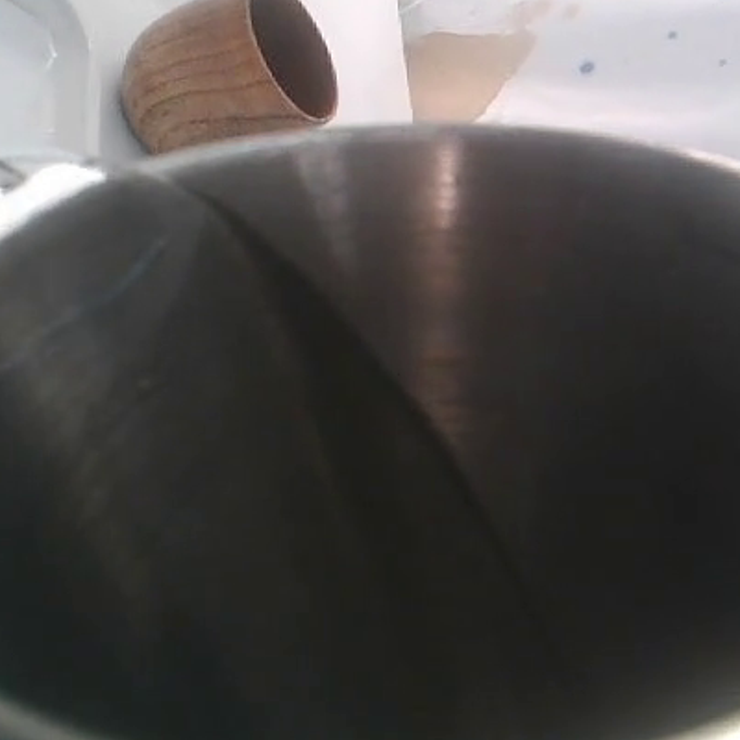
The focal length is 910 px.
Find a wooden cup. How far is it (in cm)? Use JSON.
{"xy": [235, 63], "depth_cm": 40.8}
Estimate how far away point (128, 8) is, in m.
0.476
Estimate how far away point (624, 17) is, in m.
0.780
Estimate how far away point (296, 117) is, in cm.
41.6
